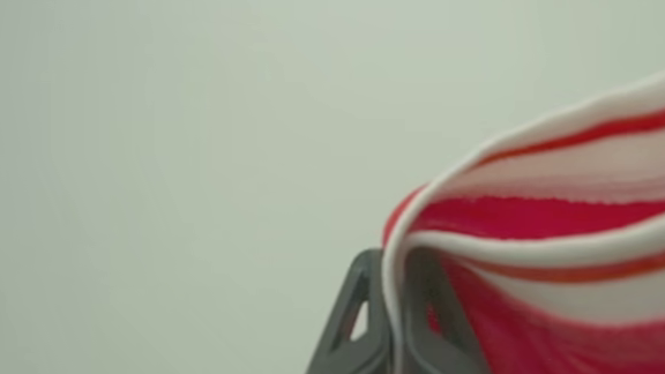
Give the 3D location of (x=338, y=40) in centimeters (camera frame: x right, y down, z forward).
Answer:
(0.9, -16.3, 64.5)

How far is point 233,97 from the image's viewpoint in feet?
2.39

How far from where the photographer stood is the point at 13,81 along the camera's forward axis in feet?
2.27

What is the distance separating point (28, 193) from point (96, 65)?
170mm

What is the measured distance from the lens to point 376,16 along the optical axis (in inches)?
25.61

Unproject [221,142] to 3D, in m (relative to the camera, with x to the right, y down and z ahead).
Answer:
(-0.136, -0.054, 0.724)

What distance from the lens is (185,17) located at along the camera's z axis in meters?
0.74

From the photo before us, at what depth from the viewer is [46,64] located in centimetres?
70.2

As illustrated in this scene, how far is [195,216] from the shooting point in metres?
0.70

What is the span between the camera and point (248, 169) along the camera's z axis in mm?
715

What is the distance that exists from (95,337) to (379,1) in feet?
1.65

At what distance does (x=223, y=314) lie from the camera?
680 mm

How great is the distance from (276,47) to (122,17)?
0.620 feet

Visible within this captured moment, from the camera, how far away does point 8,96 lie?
687 mm

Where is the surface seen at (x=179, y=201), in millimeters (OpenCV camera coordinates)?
(-183, 19, 704)
